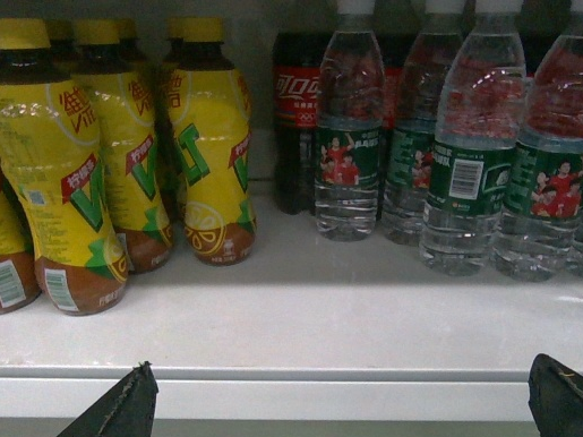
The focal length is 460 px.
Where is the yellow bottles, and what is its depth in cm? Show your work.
Location: (62, 169)
Edges: (6, 179), (100, 148)
Apparent span = √((100 − 6)² + (179 − 148)²) = 99 px
Physical span ≈ 6.3 cm
Distance from the camera = focal length × physical span / apparent span = 460 × 6.3 / 99 = 29.3 cm
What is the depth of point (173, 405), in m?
0.307
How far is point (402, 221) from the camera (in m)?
0.458
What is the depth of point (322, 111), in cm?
41.9
